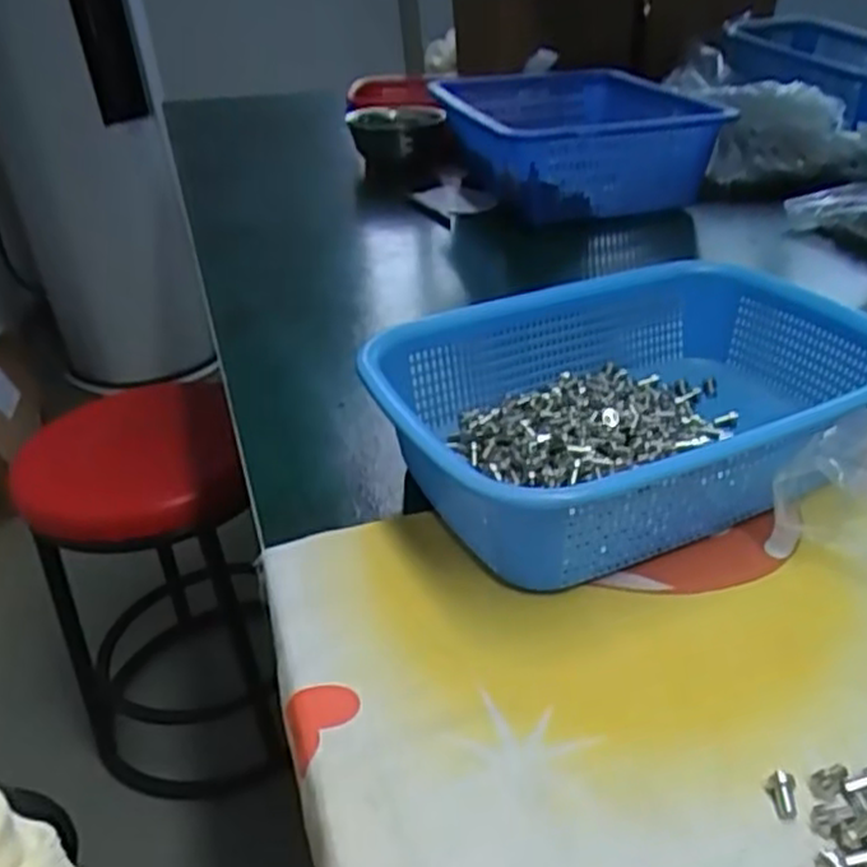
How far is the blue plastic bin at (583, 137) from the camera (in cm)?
96.5
